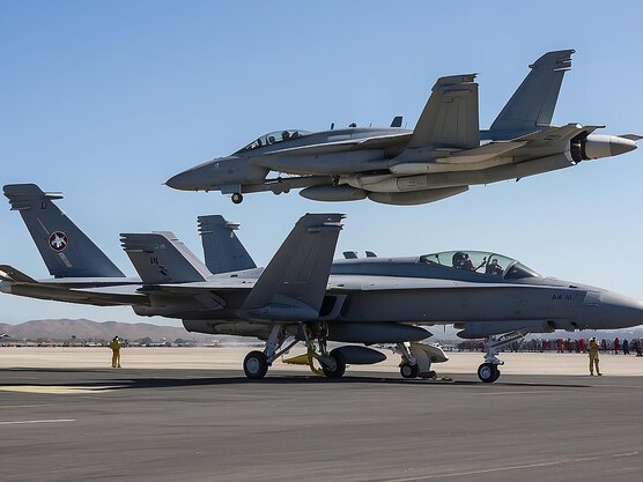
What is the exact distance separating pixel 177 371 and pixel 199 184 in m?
7.13

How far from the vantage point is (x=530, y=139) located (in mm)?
25360

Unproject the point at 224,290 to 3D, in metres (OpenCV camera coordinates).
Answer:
(-2.57, 1.32, 27.36)

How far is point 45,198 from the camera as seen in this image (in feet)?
109

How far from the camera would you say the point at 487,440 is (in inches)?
439

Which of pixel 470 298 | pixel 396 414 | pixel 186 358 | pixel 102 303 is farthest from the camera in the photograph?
pixel 186 358

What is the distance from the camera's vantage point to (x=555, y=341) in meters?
77.3

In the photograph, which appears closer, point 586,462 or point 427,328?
point 586,462

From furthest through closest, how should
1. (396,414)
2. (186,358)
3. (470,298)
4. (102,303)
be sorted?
(186,358) > (102,303) > (470,298) > (396,414)

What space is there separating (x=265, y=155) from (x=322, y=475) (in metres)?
20.6

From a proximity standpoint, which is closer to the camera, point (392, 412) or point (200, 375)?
point (392, 412)

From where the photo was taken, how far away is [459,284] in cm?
2572

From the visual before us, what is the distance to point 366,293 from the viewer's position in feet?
88.4

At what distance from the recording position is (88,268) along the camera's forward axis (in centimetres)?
3319

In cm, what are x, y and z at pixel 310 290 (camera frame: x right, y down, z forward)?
(-28, 125, 2583)

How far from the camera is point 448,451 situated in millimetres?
10188

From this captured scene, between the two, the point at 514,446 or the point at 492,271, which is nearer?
the point at 514,446

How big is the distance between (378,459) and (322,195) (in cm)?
1893

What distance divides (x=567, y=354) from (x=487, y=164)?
3905cm

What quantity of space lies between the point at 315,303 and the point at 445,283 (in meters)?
3.34

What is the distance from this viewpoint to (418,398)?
1837 centimetres

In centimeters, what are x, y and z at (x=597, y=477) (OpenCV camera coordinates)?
(223, 192, 828)

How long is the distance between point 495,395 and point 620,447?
28.6 feet
